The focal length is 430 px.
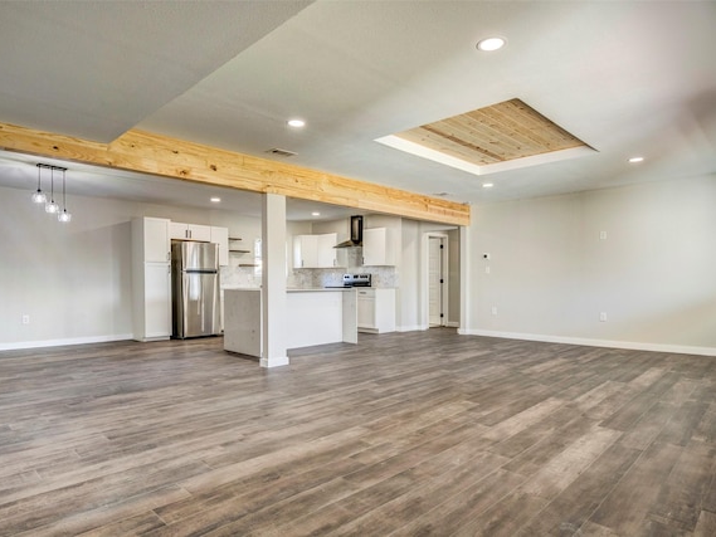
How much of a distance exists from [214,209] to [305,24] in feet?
22.3

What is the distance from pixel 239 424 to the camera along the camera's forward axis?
10.2 ft

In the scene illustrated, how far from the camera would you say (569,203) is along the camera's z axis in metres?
6.95

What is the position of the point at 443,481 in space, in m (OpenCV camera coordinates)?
(0.45, 1.11, 2.22)

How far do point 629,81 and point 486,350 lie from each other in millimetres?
4134

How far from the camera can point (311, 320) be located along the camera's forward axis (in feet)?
21.7

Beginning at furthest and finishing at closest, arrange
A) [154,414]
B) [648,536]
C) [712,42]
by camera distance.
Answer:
[154,414] > [712,42] > [648,536]

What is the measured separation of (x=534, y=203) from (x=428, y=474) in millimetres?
6153

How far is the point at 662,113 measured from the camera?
355 cm

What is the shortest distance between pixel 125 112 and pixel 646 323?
6.92 metres

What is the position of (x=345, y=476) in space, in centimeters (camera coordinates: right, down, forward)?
(-7, 111, 228)

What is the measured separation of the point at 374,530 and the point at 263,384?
105 inches

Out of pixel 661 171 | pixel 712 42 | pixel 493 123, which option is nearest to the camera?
pixel 712 42

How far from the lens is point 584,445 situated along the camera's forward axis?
2686 millimetres

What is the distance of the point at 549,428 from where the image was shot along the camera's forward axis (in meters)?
2.98

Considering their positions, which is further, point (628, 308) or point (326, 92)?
point (628, 308)

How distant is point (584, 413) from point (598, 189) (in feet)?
14.7

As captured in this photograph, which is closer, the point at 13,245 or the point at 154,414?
the point at 154,414

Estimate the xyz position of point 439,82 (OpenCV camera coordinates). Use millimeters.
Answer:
(563, -1282, 2940)

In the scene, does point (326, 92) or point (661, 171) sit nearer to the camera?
point (326, 92)

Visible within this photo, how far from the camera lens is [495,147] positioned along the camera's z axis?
4.98m

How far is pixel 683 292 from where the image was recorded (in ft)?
19.3

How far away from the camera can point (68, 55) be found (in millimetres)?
2326
